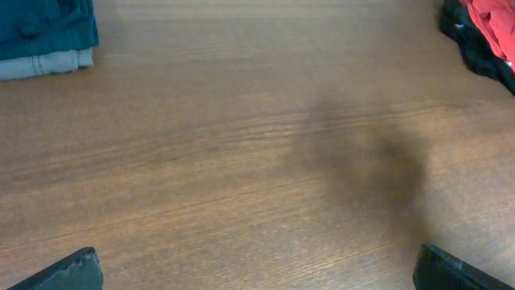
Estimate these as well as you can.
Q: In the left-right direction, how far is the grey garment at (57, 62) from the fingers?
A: From here, 0.253 meters to the left.
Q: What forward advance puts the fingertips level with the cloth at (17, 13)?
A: Something like 0.340 meters.
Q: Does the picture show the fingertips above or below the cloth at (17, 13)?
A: In the picture, the fingertips are below the cloth at (17, 13).
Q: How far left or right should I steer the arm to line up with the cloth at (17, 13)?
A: 0.286 meters to the left, approximately.
